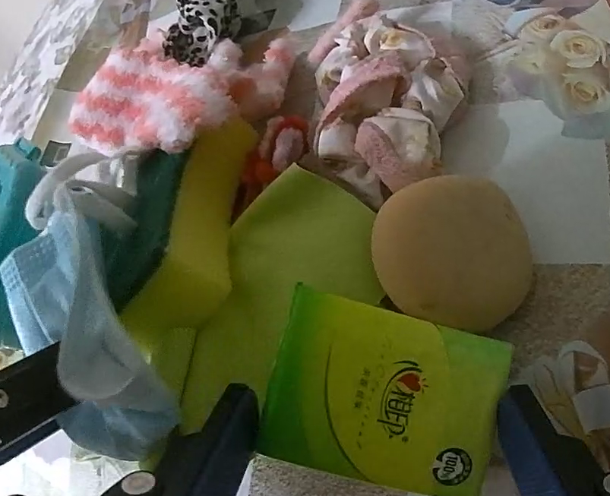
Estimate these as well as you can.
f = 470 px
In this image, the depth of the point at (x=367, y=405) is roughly 4.4 inches.
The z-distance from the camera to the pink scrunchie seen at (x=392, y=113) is 6.1 inches.
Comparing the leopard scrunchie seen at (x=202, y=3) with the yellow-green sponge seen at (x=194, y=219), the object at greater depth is the leopard scrunchie.
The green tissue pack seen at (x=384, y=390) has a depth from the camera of 4.4 inches.
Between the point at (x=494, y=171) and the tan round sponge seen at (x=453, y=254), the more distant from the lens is the point at (x=494, y=171).
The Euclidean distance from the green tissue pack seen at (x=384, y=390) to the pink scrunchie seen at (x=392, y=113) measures 3.7 inches.
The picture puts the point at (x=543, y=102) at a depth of 6.0 inches.
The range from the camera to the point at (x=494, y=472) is 4.8 inches.
